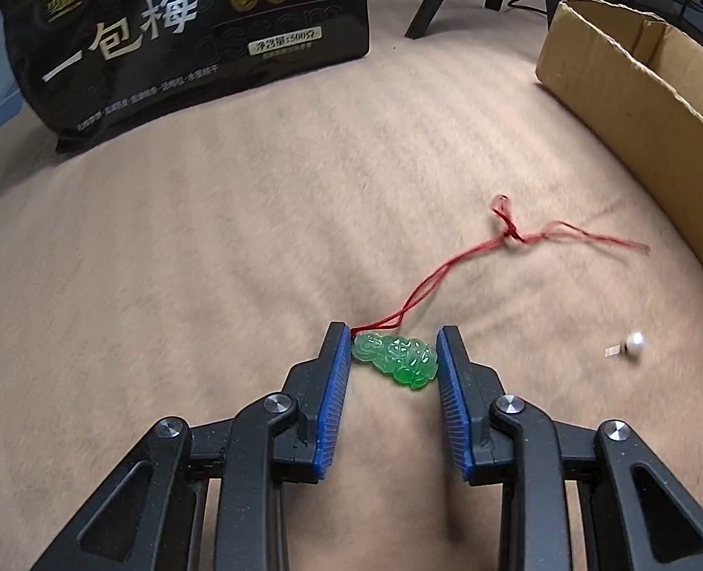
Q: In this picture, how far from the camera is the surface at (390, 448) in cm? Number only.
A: 11
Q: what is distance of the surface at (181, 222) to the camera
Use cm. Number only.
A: 15
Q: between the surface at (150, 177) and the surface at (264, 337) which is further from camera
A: surface at (150, 177)
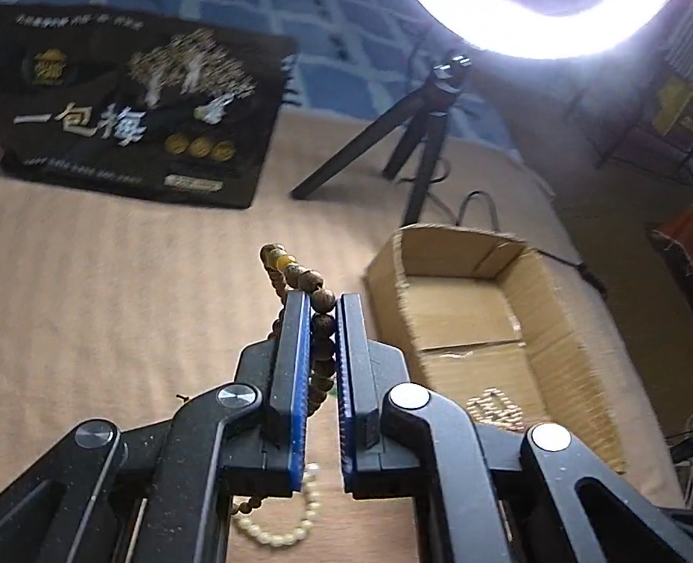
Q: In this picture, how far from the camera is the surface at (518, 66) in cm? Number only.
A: 188
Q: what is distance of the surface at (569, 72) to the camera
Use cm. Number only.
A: 194
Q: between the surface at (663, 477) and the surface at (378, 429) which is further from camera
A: surface at (663, 477)
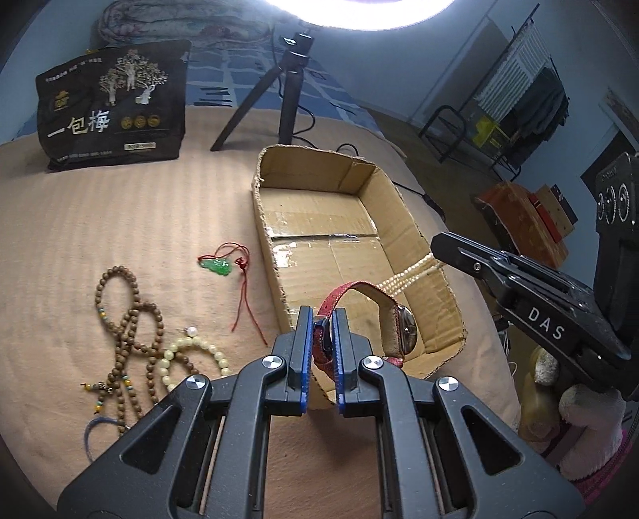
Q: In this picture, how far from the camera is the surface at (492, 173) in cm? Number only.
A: 233
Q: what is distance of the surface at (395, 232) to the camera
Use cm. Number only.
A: 30
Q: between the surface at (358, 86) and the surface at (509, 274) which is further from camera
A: surface at (358, 86)
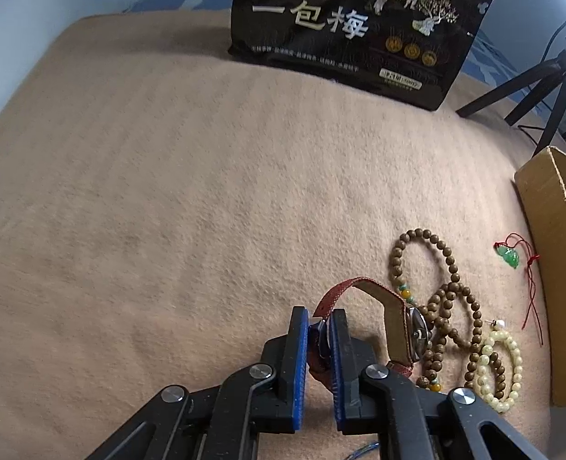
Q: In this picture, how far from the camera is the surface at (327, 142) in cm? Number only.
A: 21
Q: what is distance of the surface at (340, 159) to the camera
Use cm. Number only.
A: 21
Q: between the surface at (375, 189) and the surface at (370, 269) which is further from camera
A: surface at (375, 189)
